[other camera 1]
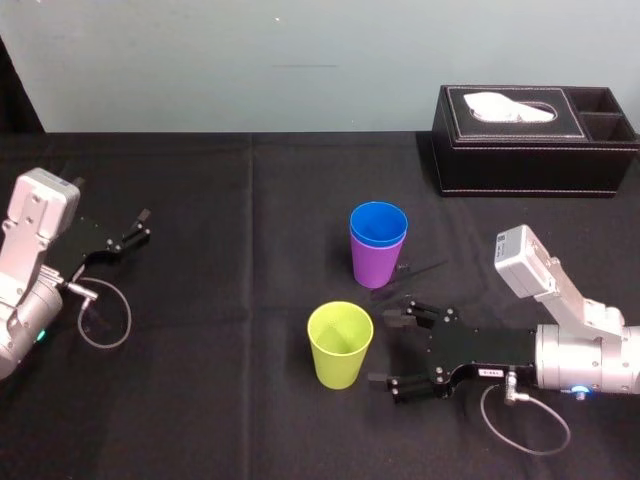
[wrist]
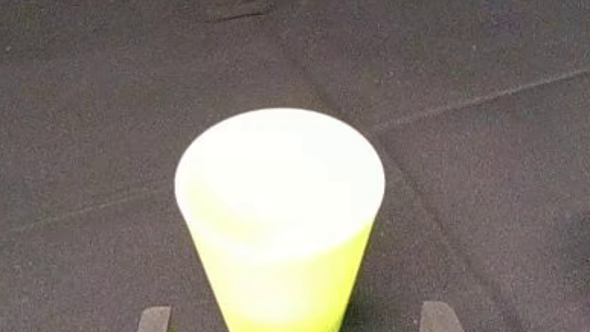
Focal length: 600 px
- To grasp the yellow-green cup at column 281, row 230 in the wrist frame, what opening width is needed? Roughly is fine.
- 6 centimetres.
